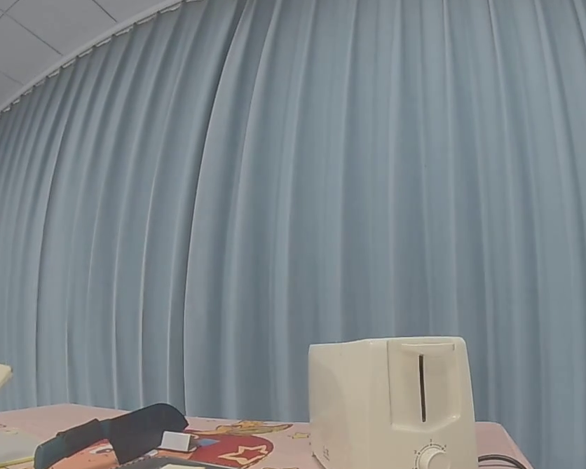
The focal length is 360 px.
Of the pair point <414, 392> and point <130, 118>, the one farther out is point <130, 118>.
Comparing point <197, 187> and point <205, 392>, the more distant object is point <197, 187>.
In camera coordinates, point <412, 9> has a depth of 1.52 m.
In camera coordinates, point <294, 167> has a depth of 1.46 m.
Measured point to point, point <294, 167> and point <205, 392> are 0.91 m apart.
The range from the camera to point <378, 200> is 1.29 m.
